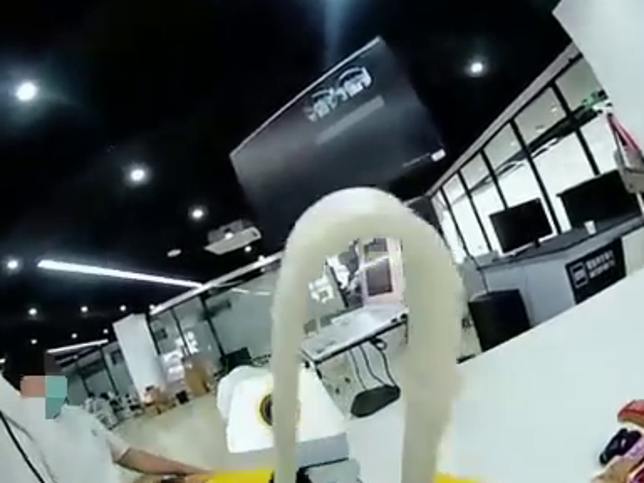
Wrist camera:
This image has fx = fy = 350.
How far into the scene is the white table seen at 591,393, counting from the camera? 0.30 metres.
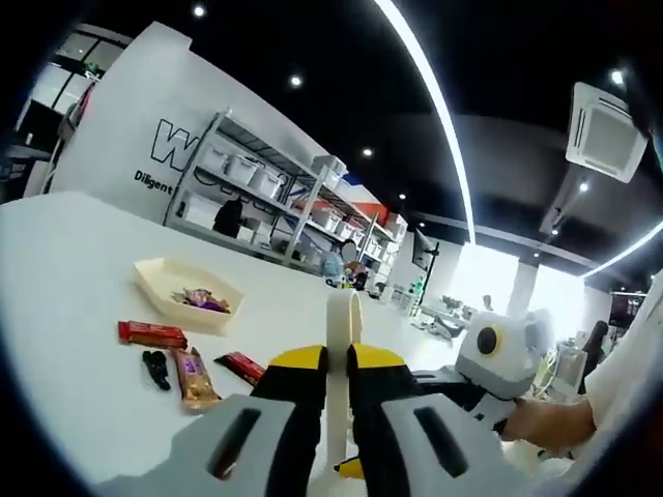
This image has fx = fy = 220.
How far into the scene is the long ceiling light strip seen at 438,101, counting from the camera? 1.48 metres.
